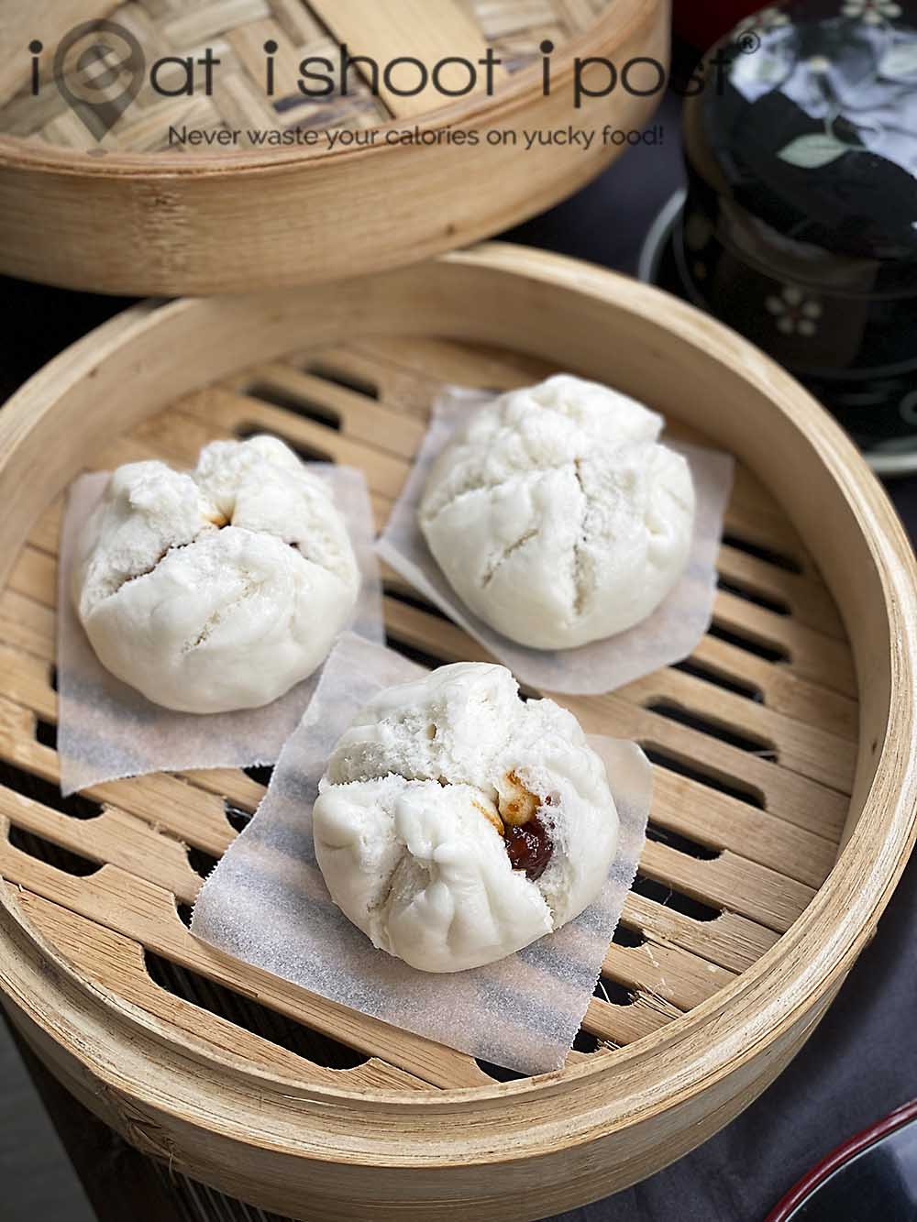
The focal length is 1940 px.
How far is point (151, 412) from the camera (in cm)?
48.7
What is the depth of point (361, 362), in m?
0.502
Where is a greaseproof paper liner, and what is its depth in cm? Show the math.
Position in the image: (345, 960)
Edge pixels: (249, 824), (591, 996)
Size in the image = sqrt((591 - 249)^2 + (996 - 824)^2) = 383 px
Real size: about 7.9 cm
Depth = focal length * real size / size in the image = 1940 * 7.9 / 383 = 40.0 cm
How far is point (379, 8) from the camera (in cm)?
45.3
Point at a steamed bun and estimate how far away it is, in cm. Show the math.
Position in the image: (462, 819)
Edge pixels: (336, 902), (585, 738)
Size in the image = sqrt((585 - 336)^2 + (902 - 738)^2) = 298 px
Real size: about 6.1 cm
Depth = focal length * real size / size in the image = 1940 * 6.1 / 298 = 39.7 cm
